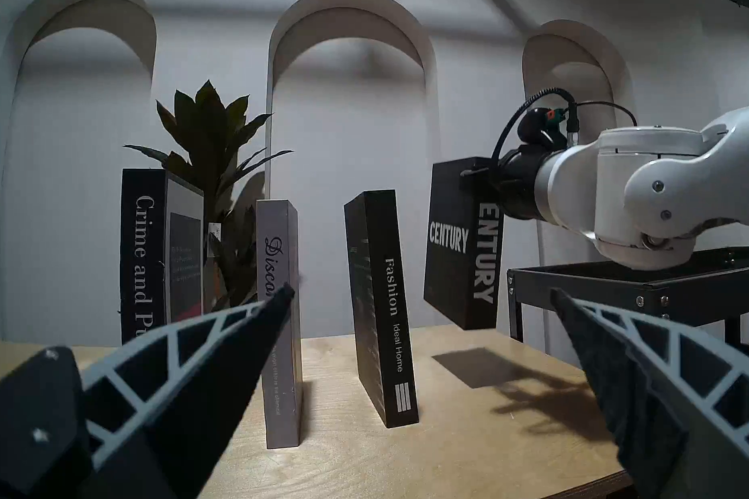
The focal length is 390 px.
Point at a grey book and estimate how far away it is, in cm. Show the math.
Pixel: (275, 214)
Edges: (275, 200), (283, 447)
Apparent size = sqrt((283 - 275)^2 + (447 - 200)^2) = 247 px
Real size: about 23.8 cm
Depth = focal length * real size / apparent size = 390 * 23.8 / 247 = 37.6 cm
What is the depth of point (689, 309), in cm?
43.2
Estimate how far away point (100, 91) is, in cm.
160.6
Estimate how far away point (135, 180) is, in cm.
33.1
